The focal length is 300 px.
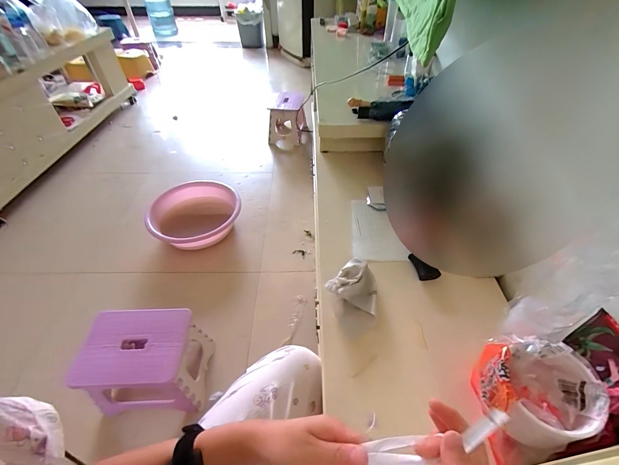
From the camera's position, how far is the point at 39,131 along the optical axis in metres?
1.313

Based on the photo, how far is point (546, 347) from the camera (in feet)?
1.364

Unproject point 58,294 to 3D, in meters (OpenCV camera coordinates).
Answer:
(-0.831, 0.204, 0.991)

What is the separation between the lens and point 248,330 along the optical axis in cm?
92.0

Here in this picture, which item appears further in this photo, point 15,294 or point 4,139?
point 4,139

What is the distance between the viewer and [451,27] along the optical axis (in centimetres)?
101.9

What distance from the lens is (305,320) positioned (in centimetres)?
92.4

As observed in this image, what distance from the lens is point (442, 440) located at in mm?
223

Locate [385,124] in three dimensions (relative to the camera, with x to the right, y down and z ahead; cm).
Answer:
(22.4, -31.6, 87.8)

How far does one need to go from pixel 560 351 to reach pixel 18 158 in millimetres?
1785

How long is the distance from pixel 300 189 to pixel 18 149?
1.156 metres

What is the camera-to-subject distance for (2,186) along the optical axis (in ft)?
3.804

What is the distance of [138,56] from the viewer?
1.962 m

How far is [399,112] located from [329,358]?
661 millimetres

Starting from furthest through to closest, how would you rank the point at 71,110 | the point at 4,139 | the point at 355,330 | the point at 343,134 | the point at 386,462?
the point at 71,110, the point at 4,139, the point at 343,134, the point at 355,330, the point at 386,462

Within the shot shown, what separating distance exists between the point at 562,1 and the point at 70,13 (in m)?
2.031

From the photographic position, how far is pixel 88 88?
1710 millimetres

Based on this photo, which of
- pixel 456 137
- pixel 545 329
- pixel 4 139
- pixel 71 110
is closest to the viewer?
pixel 545 329

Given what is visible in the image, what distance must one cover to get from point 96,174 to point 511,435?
67.06 inches

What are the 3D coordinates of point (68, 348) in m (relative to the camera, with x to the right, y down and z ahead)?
(-0.763, 0.369, 0.948)

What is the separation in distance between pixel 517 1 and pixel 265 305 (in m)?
1.377

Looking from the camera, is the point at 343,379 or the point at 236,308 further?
the point at 236,308

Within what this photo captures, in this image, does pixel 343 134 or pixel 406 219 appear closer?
pixel 406 219
